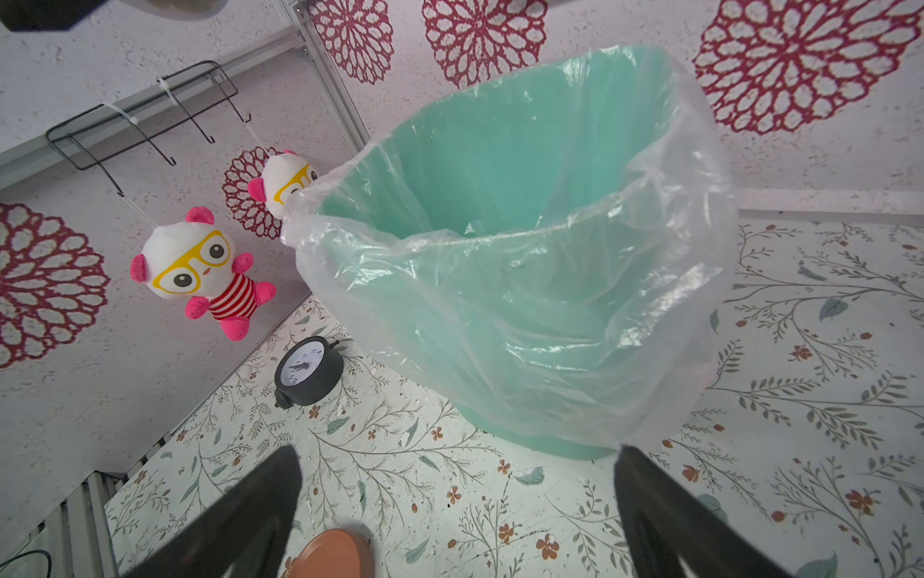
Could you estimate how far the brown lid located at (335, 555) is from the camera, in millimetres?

301

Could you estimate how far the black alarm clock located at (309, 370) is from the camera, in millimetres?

464

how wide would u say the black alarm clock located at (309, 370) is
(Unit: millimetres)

98

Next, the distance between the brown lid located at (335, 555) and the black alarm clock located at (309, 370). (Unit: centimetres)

22.6

